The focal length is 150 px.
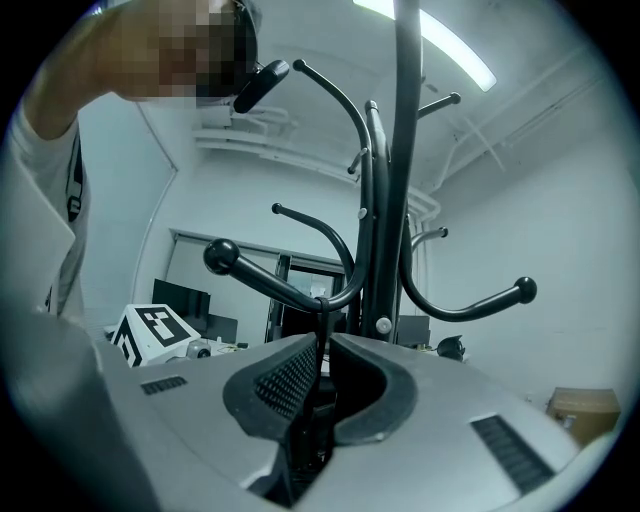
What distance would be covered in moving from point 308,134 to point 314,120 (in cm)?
22.4

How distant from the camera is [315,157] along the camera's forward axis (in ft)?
5.227

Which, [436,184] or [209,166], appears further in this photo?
[436,184]

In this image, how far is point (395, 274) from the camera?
0.110 meters

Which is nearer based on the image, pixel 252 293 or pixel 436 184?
pixel 252 293

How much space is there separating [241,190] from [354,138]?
171.9 centimetres

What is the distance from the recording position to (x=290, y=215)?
248mm

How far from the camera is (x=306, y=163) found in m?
1.612

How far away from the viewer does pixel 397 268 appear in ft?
0.363

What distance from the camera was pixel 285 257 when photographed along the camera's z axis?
1801 millimetres

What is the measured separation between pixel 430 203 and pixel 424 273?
107.3 centimetres

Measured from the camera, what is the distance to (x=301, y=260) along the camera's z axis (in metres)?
1.821

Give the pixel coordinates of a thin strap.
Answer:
(323, 318)

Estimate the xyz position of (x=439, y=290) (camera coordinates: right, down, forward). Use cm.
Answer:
(174.9, 49.8, 191.6)

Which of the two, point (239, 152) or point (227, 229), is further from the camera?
point (239, 152)

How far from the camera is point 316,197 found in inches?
73.24

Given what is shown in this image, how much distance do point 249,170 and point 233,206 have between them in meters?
0.555

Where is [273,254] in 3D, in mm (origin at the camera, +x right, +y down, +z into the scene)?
(-579, -34, 1713)
